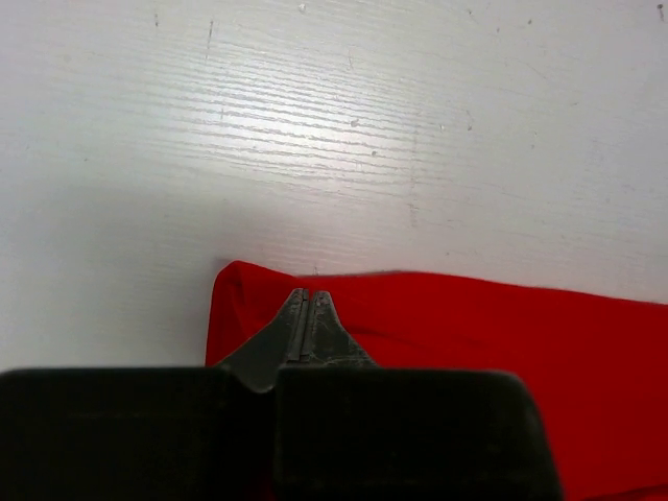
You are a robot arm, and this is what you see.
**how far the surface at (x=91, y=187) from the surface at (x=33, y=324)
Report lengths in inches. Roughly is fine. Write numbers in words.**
three inches

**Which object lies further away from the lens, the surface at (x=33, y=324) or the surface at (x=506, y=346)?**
the surface at (x=506, y=346)

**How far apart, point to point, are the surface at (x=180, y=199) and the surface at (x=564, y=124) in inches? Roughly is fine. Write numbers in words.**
nine inches

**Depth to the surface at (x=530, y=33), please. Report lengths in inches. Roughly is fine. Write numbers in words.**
nine inches

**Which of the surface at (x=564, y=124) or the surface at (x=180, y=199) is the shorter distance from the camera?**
the surface at (x=180, y=199)

